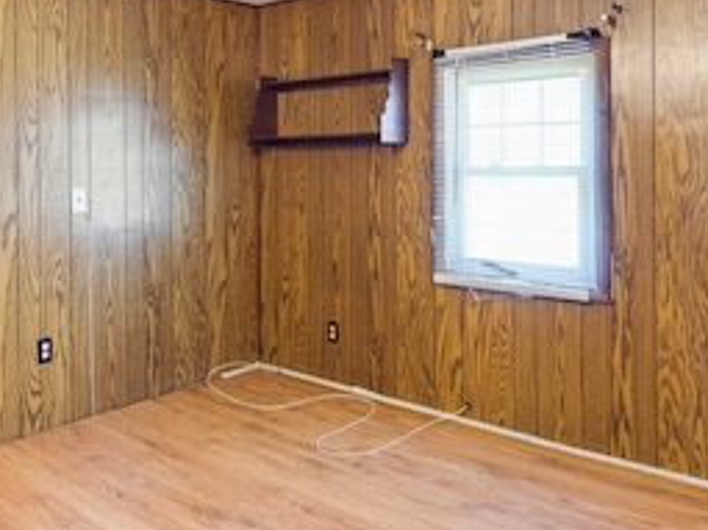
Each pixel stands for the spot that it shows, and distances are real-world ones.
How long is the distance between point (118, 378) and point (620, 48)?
2868mm

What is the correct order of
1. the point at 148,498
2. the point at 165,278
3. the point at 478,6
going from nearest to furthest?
1. the point at 148,498
2. the point at 478,6
3. the point at 165,278

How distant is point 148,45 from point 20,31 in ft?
2.35

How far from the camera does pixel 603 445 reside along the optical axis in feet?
10.8

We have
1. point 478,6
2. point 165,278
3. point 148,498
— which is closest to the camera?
point 148,498

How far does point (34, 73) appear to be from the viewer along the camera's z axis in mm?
3243

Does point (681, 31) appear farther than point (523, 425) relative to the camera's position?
No

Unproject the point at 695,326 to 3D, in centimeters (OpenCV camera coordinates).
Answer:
(132, 21, 301)

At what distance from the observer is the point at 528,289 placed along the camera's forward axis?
3.39 m

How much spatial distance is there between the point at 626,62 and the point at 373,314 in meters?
1.78

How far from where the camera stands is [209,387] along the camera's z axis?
415cm

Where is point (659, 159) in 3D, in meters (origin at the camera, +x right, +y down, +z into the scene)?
(1.22, -0.45, 3.01)

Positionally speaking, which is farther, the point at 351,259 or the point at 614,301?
the point at 351,259

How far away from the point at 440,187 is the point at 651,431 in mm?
1372

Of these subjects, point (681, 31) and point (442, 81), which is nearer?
point (681, 31)

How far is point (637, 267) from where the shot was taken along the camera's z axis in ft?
10.2

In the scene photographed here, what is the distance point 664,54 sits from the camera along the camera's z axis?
9.60 feet

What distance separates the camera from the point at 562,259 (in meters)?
3.32

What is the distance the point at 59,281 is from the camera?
137 inches

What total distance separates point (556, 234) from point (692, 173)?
2.03 feet

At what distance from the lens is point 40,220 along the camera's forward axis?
3.36 m

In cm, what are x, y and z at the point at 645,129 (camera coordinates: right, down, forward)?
(118, -58, 301)

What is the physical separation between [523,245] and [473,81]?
0.81 meters
